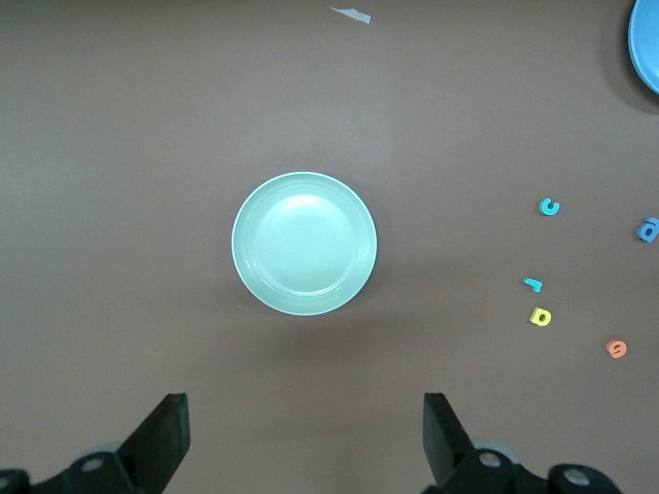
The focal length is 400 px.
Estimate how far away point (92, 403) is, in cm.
60.2
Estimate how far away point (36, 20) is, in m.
0.530
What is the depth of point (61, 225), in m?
0.567
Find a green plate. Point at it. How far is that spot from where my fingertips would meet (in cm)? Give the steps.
Where the fingertips would meet: pixel (307, 402), depth ≈ 16.4 cm
Green plate: pixel (303, 237), depth ≈ 56.2 cm
Forward = object depth - fingertip depth = 56.2 - 16.4 = 39.8 cm
Right of the fingertips ≈ -3.1 cm
Down from the fingertips ≈ -8.2 cm
Straight-line distance = sqrt(forward^2 + right^2 + down^2) = sqrt(39.8^2 + (-3.1)^2 + (-8.2)^2) = 40.8 cm
